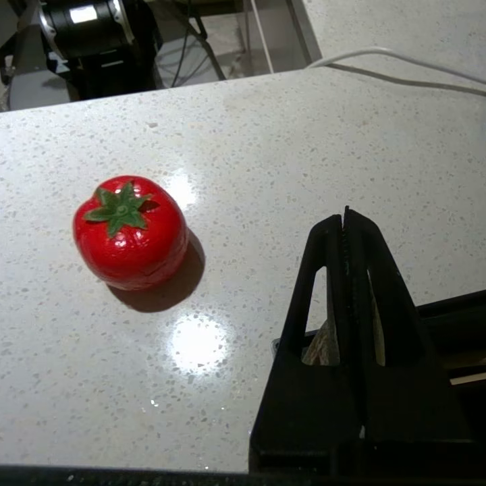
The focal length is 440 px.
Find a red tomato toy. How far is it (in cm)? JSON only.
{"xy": [131, 237], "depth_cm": 28.3}
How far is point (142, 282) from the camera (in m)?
0.299
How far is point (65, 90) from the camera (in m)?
1.186
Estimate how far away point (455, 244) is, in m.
0.363
